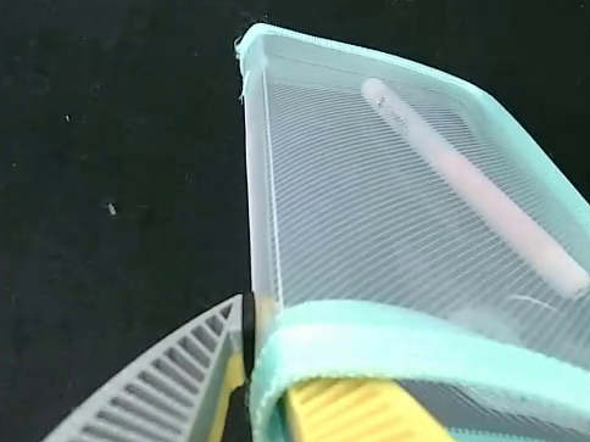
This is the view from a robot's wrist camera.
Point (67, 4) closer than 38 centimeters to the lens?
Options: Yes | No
Yes
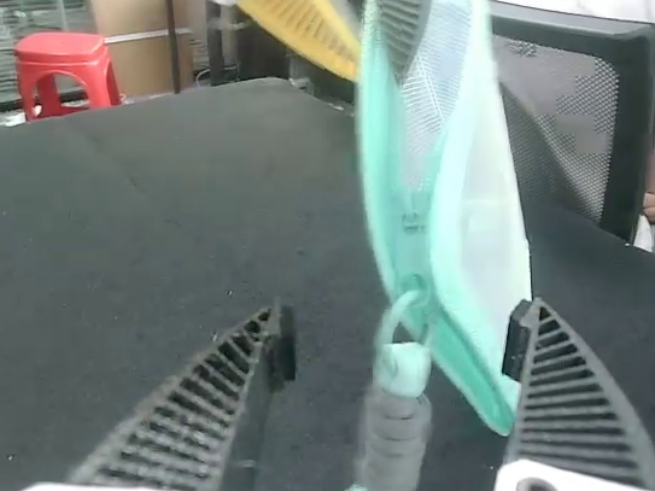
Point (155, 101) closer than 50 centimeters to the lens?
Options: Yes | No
No
